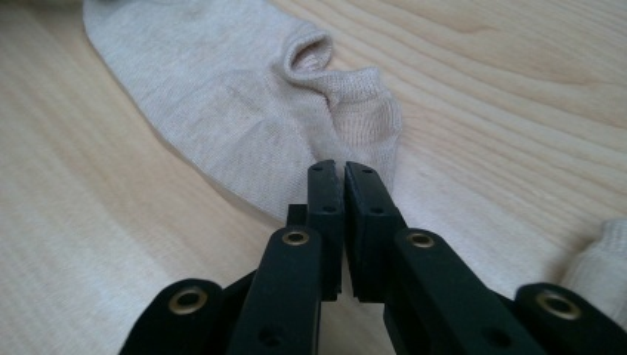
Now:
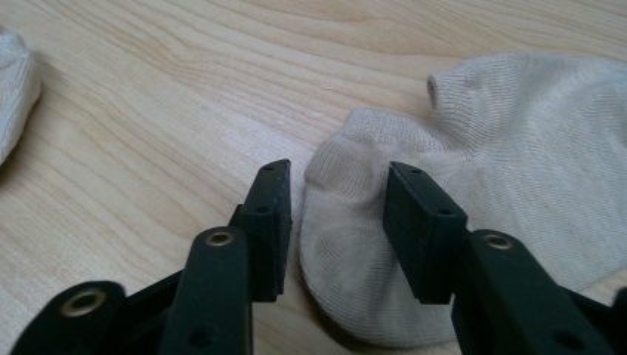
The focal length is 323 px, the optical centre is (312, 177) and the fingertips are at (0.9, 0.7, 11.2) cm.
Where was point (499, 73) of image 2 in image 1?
out of view
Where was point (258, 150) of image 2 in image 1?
[490, 233]
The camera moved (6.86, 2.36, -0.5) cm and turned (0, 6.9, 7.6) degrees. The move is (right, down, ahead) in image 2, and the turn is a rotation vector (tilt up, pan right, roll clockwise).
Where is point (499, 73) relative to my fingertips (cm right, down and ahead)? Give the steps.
In image 1: out of view, so can't triangulate
Depth ~ 12.2 cm
Right of the camera = (x - centre x) * depth / focal length = (499 - 312) * 12.2 / 323 = 7.1 cm
Down from the camera = (y - centre y) * depth / focal length = (73 - 177) * 12.2 / 323 = -3.9 cm
From the fingertips = (right, down, depth) - fingertips = (7.1, -3.9, 12.2) - (0.9, 0.7, 11.2) = (6.2, -4.6, 1.0) cm
Would the fingertips close on that exact spot? no
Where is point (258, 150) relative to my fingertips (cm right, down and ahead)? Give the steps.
In image 1: (490, 233)
Lens distortion: small
Corrected for the turn = (490, 233) rotated by (0, -6.9, -7.6) degrees = (448, 210)
Shift in x = 448 - 258 = 190 px
Pixels from centre = 448 - 312 = 136 px
Depth = (focal length * move right - pixels from centre * move ahead) / shift = (323 * 6.86 - 136 * (-0.5)) / 190 = (2215.78 - (-68)) / 190 = 2283.78 / 190 = 12.0 cm
Right of the camera = (x - centre x) * depth / focal length = (258 - 312) * 12.0 / 323 = -2.0 cm
Down from the camera = (y - centre y) * depth / focal length = (150 - 177) * 12.0 / 323 = -1.0 cm
From the fingertips = (right, down, depth) - fingertips = (-2.0, -1.0, 12.0) - (0.9, 0.7, 11.2) = (-2.9, -1.7, 0.8) cm
Would the fingertips close on that exact spot? maybe
